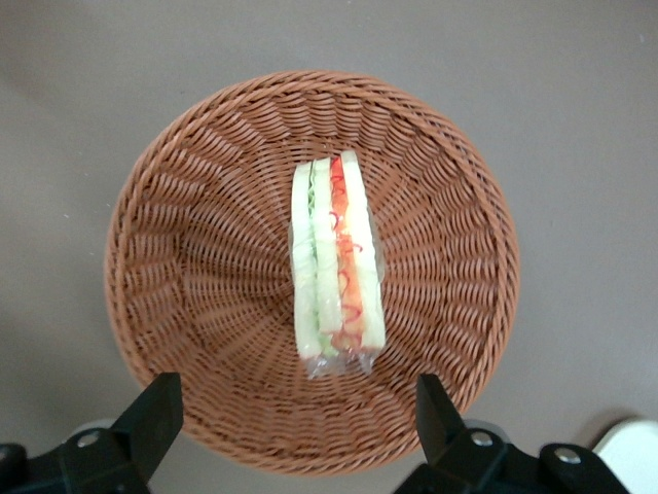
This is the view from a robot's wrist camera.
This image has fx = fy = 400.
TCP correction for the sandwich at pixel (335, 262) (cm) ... right: 1.5, then up: 3.7
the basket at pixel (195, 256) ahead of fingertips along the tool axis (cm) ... 16.3
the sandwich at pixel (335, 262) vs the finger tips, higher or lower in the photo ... higher
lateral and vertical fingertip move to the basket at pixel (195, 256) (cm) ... left: 9.6, then up: 2.2
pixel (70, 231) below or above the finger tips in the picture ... above
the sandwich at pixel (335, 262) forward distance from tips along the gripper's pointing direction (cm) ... 6.2
